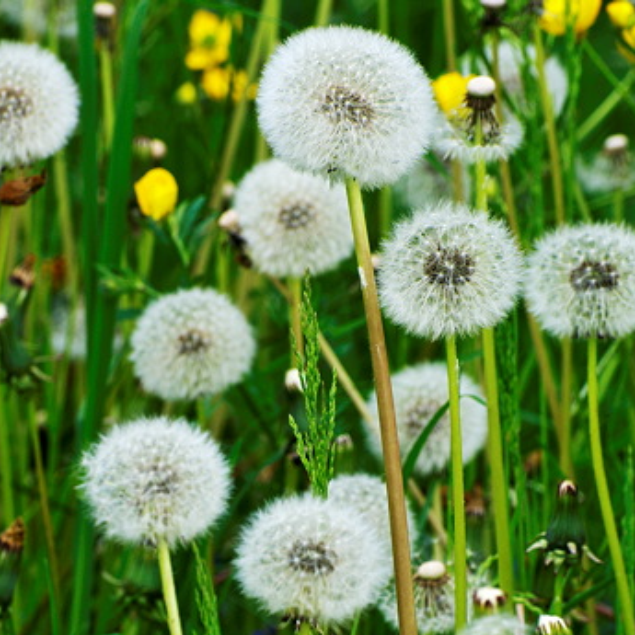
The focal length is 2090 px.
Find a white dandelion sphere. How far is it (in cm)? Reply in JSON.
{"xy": [346, 105], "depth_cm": 65.7}
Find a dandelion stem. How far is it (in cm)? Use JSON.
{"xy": [396, 540], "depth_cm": 61.7}
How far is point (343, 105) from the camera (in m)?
0.657
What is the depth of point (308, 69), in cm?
66.9
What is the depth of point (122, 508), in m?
0.652
